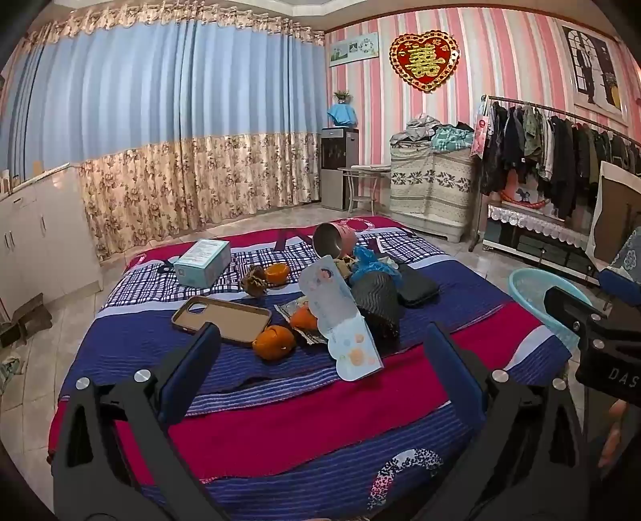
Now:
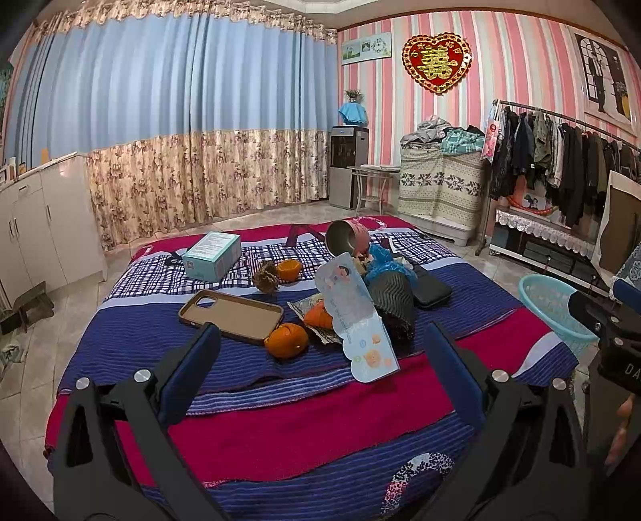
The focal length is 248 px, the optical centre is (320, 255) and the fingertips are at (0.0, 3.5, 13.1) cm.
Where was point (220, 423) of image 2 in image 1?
[212, 422]
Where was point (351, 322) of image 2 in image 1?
[336, 322]
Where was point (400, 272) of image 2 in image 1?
[384, 272]
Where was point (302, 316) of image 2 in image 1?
[288, 318]
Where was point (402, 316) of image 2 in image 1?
[385, 315]
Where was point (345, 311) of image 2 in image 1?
[330, 312]
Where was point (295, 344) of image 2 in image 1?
[281, 346]
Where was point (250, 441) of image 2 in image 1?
[240, 439]
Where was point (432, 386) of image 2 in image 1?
[418, 383]
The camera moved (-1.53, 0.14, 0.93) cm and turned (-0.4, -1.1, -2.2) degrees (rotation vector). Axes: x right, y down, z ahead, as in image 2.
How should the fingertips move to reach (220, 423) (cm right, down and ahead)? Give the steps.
In image 1: (212, 422)
Lens distortion: too large to triangulate
Estimated depth: about 18.0 cm
Right of the camera: about -9.4 cm
Down from the camera: about 15.9 cm
Offset = (right, down, depth) - fingertips = (-9.4, 15.9, 18.0) - (0.0, 3.5, 13.1) = (-9.4, 12.4, 4.9) cm
Would closing now pinch that exact spot? no
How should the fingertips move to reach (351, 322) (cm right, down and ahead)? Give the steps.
In image 1: (336, 322)
Lens distortion: too large to triangulate
Estimated depth: about 27.6 cm
Right of the camera: about 3.7 cm
Down from the camera: about 7.7 cm
Offset = (right, down, depth) - fingertips = (3.7, 7.7, 27.6) - (0.0, 3.5, 13.1) = (3.7, 4.2, 14.5) cm
Would closing now pinch that exact spot? no
